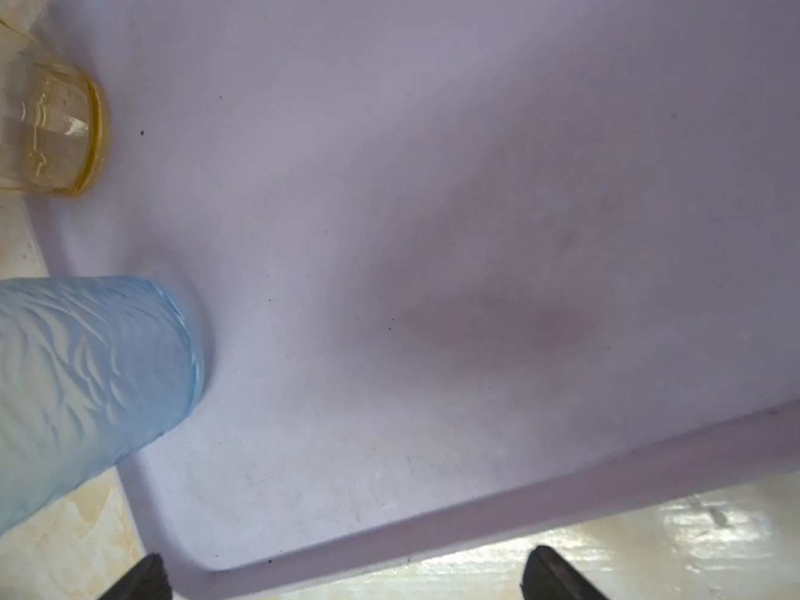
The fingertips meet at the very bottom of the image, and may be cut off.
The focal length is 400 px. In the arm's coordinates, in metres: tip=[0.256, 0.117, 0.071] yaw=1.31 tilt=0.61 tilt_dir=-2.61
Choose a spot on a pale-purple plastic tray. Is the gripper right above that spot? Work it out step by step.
Pale-purple plastic tray: at (552, 241)
Where the gripper would land: (412, 481)
Error right in the image ≈ 0.043 m
Error up in the image ≈ 0.078 m
Image right, in the arm's axes = (cos(yaw), sin(yaw)) = (cos(1.31), sin(1.31)) = (0.258, 0.966)
Image up, in the arm's axes = (-sin(yaw), cos(yaw)) = (-0.966, 0.258)
Move = error right × image right + error up × image up = 0.043 × (0.258, 0.966) + 0.078 × (-0.966, 0.258) = (-0.064, 0.062) m
Goal = tip + move = (0.256, 0.117) + (-0.064, 0.062) = (0.192, 0.179) m
Distance to move = √((-0.064)² + 0.062²) = 0.089 m
Lined up (within 0.02 m)? 0.089 ≥ 0.02, so no
